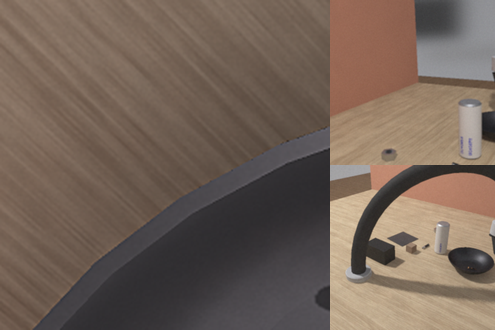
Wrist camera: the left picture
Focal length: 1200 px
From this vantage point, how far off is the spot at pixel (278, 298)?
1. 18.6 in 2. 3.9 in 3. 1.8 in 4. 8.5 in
4
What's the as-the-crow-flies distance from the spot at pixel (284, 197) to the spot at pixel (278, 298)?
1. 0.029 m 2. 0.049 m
1
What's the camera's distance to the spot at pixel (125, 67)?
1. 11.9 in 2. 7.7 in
2
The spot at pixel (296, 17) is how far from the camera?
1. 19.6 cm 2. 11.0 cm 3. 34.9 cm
1
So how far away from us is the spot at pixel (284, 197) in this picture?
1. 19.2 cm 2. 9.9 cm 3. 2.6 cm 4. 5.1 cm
1
